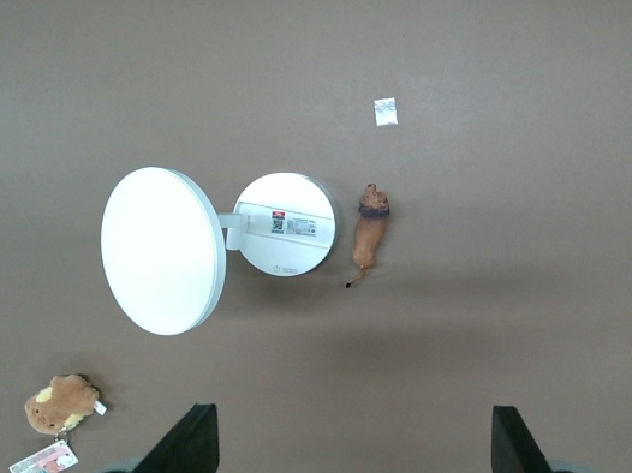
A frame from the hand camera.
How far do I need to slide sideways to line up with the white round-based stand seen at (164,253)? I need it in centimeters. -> It comes to 14.4 cm to the left.
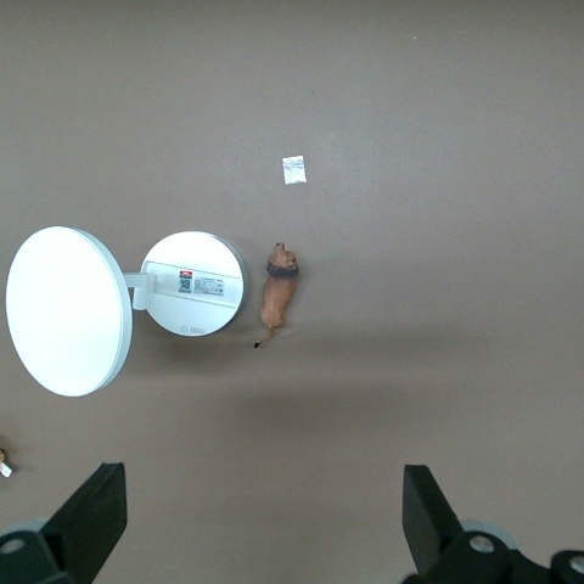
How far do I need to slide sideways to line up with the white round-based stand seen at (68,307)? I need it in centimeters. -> It comes to 14.6 cm to the left.
